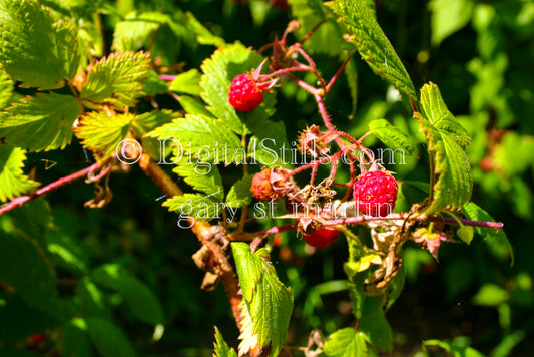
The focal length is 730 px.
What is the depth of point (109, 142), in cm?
27.6
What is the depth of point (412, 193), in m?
0.273
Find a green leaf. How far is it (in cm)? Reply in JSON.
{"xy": [445, 151], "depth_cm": 22.4}
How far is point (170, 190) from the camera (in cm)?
27.6
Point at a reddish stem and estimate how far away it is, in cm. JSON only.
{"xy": [338, 73], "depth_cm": 27.7}
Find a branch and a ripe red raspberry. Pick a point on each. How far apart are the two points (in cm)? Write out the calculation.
Branch: pixel (199, 230), depth ≈ 26.9 cm
Ripe red raspberry: pixel (375, 194), depth ≈ 23.5 cm
Gap across the image ≈ 6.1 cm
Depth gap = 26.9 - 23.5 = 3.4 cm
Total distance = √(gap across the image² + depth gap²) = √(6.1² + 3.4²) = 7.0 cm
